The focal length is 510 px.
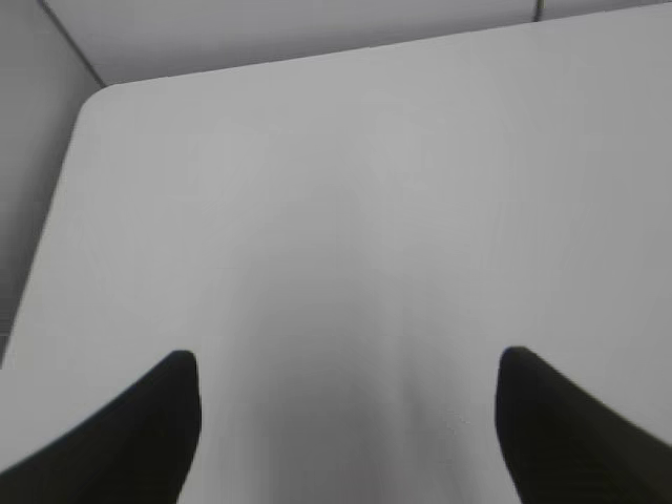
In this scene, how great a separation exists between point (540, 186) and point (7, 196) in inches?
14.97

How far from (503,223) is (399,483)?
15.4 cm

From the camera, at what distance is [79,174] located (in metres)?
0.395

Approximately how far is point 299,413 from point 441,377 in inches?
2.94

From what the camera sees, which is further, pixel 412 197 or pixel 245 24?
pixel 245 24

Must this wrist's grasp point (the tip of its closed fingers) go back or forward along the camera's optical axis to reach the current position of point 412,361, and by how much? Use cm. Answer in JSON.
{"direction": "forward", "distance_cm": 14.9}

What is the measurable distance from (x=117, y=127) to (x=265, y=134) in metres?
0.129

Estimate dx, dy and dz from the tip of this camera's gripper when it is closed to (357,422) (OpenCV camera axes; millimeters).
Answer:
(8, 58, 138)

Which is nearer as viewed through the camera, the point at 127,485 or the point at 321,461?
the point at 127,485

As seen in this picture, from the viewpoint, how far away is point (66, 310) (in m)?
0.328

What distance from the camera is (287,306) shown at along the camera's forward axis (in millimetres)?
300

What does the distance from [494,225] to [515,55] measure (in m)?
0.150

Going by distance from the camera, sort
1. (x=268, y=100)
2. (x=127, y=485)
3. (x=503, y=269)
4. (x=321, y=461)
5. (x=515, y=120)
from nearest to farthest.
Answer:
1. (x=127, y=485)
2. (x=321, y=461)
3. (x=503, y=269)
4. (x=515, y=120)
5. (x=268, y=100)

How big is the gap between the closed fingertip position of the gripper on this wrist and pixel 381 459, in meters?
0.147

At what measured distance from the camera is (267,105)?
39.9 cm

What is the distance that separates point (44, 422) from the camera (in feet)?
0.948

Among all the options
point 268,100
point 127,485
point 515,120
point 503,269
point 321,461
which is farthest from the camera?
point 268,100

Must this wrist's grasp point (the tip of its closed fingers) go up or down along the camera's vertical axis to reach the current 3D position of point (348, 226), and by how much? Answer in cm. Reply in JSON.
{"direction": "up", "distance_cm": 4.1}

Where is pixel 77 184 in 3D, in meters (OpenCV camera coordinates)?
(-0.193, -0.038, 0.389)

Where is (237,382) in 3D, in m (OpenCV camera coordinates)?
(-0.053, 0.080, 0.281)

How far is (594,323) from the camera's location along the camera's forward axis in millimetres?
263

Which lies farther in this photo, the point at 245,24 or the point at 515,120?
the point at 245,24

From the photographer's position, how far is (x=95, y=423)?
3.42 inches

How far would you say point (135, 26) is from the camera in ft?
1.460

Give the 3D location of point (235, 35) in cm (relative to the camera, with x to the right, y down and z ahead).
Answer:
(-8.6, -17.2, 44.7)

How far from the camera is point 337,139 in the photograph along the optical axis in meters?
0.366

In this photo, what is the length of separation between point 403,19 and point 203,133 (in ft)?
0.634
